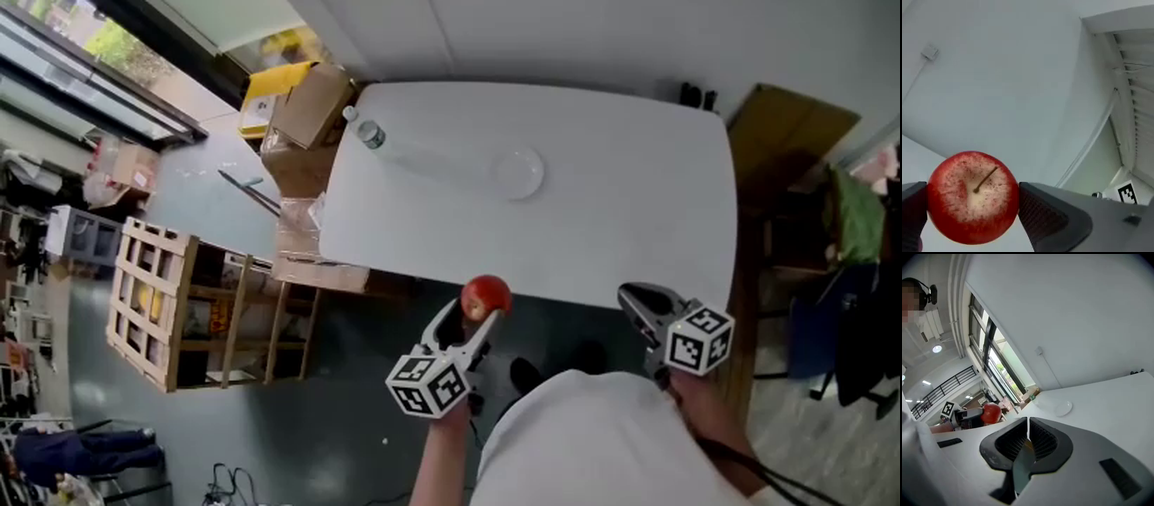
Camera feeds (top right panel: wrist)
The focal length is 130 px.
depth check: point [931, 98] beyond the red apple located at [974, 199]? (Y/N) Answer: Y
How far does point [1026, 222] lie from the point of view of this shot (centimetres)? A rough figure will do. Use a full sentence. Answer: Relative to the camera, point [1026, 222] sits at a depth of 8 cm.
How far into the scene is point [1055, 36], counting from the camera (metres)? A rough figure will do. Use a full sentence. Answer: Relative to the camera, point [1055, 36] sits at a depth of 1.00 m.
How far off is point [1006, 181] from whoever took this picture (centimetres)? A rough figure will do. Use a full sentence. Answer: In this image, the depth of point [1006, 181] is roughly 9 cm.
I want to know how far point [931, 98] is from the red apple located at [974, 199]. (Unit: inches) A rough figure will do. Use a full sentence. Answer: The segment joining point [931, 98] and the red apple located at [974, 199] has a length of 30 in.
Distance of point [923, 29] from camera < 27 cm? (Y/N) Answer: N
